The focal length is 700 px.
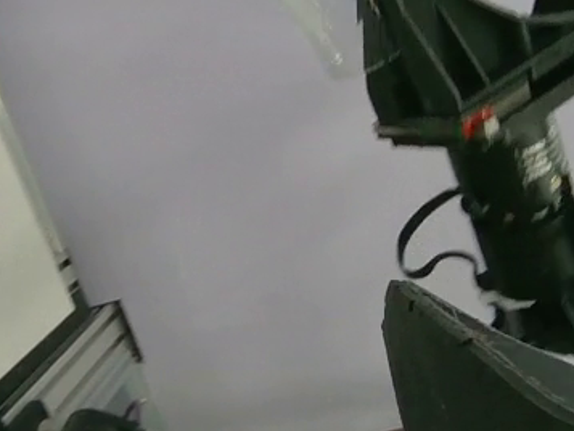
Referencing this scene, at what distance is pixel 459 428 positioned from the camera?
10.8 cm

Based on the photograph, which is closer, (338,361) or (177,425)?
(338,361)

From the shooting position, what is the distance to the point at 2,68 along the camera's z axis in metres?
0.804

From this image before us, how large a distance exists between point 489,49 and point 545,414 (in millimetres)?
303

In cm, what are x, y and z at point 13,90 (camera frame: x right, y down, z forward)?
(-33.3, -15.2, 81.1)

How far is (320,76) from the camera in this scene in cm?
74.8

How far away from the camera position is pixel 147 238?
848 millimetres

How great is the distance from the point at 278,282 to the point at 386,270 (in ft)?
0.413

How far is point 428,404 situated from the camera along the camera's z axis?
12.3cm

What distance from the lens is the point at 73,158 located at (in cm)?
82.7

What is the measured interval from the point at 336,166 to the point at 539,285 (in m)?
0.402

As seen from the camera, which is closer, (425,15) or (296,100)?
(425,15)

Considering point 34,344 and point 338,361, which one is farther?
point 338,361

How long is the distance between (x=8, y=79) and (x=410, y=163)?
48.1 centimetres

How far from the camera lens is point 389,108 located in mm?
368

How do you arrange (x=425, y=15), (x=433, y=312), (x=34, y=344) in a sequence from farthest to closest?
(x=34, y=344) → (x=425, y=15) → (x=433, y=312)

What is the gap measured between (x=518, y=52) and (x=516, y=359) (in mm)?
288

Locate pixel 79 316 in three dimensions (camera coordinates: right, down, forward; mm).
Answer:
(-253, 122, 822)

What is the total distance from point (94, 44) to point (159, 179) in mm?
174

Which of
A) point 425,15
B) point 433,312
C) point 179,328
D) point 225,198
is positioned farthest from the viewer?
point 179,328

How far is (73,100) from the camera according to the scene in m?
0.803

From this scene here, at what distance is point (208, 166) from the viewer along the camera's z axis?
2.629 feet

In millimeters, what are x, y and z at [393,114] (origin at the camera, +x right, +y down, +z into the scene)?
(53, -52, 368)
